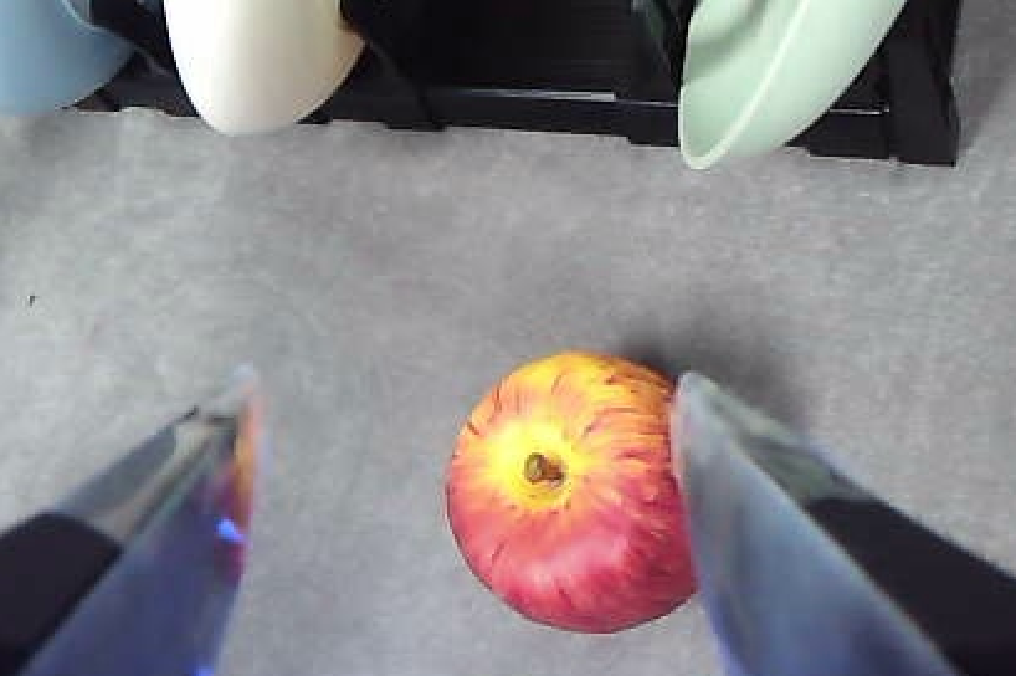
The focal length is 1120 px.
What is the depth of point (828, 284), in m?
0.330
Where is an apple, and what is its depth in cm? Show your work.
Location: (565, 513)
Edge pixels: (549, 358), (580, 629)
Span in pixels = sqrt((580 - 549)^2 + (629 - 358)^2) = 273 px
True span: about 6.7 cm
Depth = focal length * true span / span in pixels = 1120 * 6.7 / 273 = 27.5 cm
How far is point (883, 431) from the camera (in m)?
0.309
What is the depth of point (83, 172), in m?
0.495
